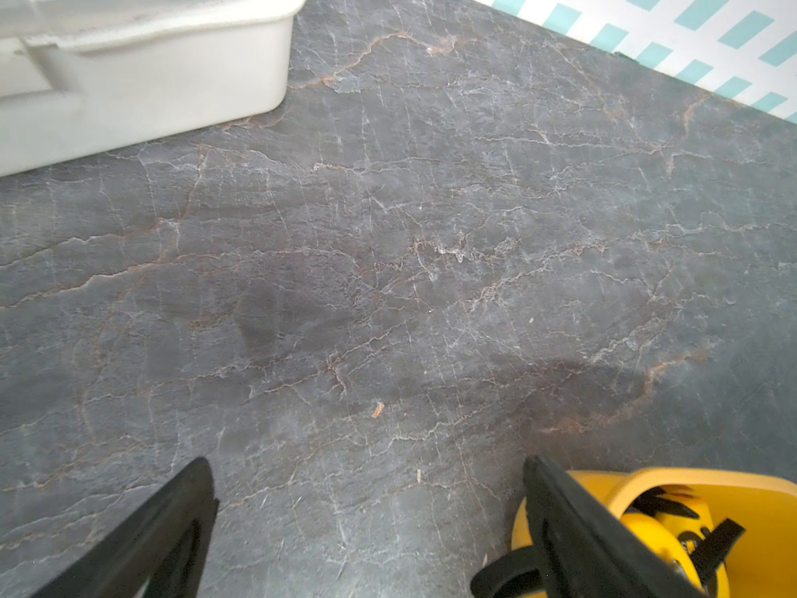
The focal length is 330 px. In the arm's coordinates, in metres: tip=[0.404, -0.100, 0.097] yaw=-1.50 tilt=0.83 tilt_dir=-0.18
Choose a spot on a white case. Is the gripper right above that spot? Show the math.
White case: at (20, 85)
Where the gripper would land: (324, 449)
Error right in the image ≈ -0.126 m
Error up in the image ≈ 0.124 m
Image right, in the arm's axes = (cos(yaw), sin(yaw)) = (cos(-1.50), sin(-1.50)) = (0.071, -0.997)
Image up, in the arm's axes = (-sin(yaw), cos(yaw)) = (0.997, 0.071)
Move = error right × image right + error up × image up = -0.126 × (0.071, -0.997) + 0.124 × (0.997, 0.071) = (0.115, 0.134) m
Target = tip + move = (0.404, -0.100) + (0.115, 0.134) = (0.519, 0.034) m
Length of the move = √(0.115² + 0.134²) = 0.177 m
Lined up (within 0.02 m)? 0.177 ≥ 0.02, so no
